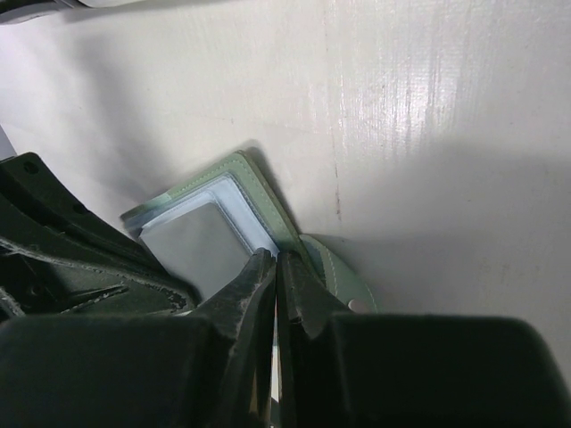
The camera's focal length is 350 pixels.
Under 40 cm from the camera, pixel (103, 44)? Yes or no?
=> yes
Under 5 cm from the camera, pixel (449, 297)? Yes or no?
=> no
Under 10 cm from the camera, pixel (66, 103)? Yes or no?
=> no
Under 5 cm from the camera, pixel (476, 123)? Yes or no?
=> no
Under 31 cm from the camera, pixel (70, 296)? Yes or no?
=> yes
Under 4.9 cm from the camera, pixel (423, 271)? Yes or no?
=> no
